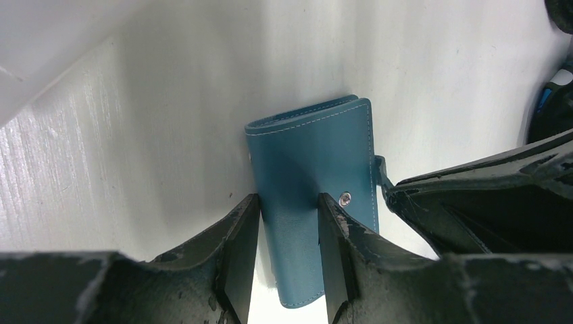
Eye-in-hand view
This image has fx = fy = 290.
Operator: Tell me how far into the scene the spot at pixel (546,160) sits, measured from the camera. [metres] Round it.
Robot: 0.07
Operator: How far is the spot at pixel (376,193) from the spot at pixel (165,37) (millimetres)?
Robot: 134
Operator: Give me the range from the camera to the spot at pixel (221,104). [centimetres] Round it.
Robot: 13
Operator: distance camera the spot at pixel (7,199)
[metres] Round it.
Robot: 0.10
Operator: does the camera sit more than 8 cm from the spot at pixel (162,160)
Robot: yes
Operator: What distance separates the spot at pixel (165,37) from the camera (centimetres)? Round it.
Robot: 11
